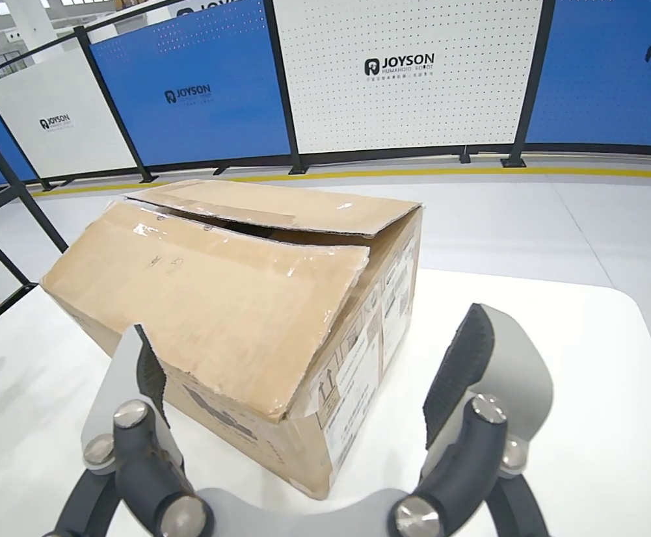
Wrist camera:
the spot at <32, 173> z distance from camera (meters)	2.94
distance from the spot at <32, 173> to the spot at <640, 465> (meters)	4.31
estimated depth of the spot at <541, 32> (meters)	1.71
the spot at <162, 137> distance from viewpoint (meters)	2.51
